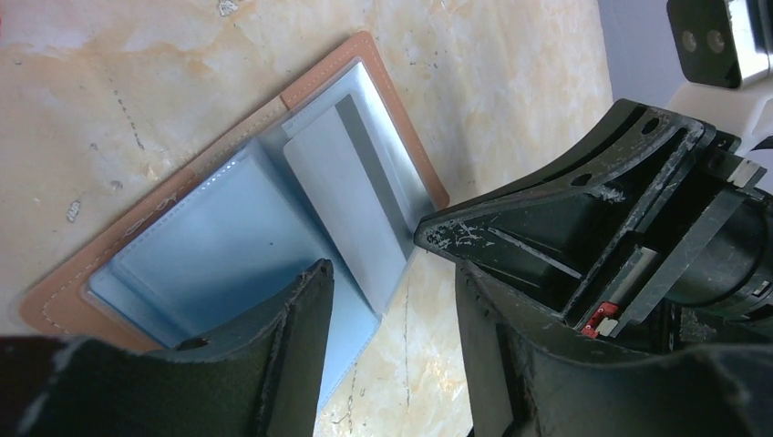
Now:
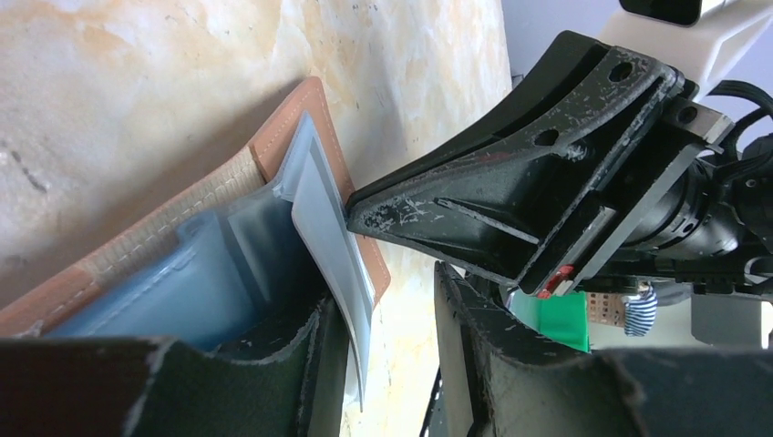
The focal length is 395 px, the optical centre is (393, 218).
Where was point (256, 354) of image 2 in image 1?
on the gripper
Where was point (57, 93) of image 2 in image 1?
[166, 94]
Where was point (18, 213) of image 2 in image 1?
[127, 157]
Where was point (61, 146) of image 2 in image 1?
[160, 124]
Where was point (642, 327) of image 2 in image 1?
out of view
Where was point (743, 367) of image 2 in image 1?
on the gripper
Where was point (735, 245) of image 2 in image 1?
out of view
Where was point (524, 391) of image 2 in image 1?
on the gripper
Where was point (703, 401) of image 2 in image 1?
on the gripper
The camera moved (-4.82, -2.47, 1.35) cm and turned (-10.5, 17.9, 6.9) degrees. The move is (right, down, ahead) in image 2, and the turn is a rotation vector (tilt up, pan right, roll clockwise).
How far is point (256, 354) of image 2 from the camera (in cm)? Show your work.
In image 1: it moves with the camera, so can't triangulate
Depth by eye: about 6.7 cm
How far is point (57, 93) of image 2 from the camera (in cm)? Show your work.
In image 1: (166, 94)
Lens distortion: small
Without the rotation = (166, 94) rotated by (10.5, -17.9, -6.9) degrees = (-104, 3)
Shift in x = -104 - 57 = -161 px
Pixels from centre = -104 - 393 = -497 px
Depth = (focal length * move right - pixels from centre * move ahead) / shift = (395 * (-4.82) - (-497) * 1.35) / (-161) = (-1903.9 - (-670.95)) / (-161) = -1232.95 / (-161) = 7.7 cm
